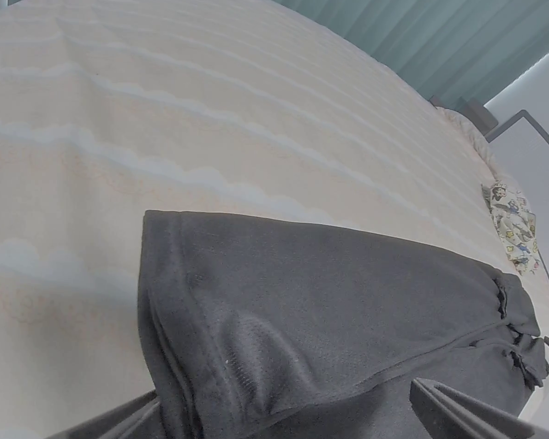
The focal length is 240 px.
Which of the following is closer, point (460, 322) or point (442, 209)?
point (460, 322)

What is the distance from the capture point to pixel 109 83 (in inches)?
6.59

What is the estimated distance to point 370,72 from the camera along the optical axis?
2.288 feet

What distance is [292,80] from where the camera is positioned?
31.5cm

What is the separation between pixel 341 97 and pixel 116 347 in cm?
42.0

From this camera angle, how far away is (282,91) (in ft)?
0.920

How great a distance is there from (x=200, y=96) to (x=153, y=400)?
22.0 centimetres

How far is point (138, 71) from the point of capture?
0.191 meters

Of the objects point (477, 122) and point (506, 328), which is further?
point (477, 122)

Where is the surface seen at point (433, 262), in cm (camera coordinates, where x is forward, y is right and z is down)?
(20.0, 15.4, 3.6)

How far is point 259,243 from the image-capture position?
0.433 ft

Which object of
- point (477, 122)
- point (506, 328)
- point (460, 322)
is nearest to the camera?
point (460, 322)

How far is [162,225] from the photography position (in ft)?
0.376

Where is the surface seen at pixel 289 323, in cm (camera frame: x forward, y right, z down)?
(11.1, 0.7, 5.1)

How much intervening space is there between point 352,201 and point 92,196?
19.0 centimetres

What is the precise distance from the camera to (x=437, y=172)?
41.6cm

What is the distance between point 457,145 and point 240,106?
1.004 metres

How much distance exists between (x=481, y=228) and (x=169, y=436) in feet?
1.925

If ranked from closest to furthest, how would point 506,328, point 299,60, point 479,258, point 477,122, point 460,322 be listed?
1. point 460,322
2. point 506,328
3. point 479,258
4. point 299,60
5. point 477,122

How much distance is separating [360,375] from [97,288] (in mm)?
139

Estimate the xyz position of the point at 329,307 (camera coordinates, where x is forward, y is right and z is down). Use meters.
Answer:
(0.126, 0.031, 0.049)

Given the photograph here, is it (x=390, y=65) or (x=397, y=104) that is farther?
(x=390, y=65)

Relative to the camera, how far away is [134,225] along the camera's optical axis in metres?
0.113
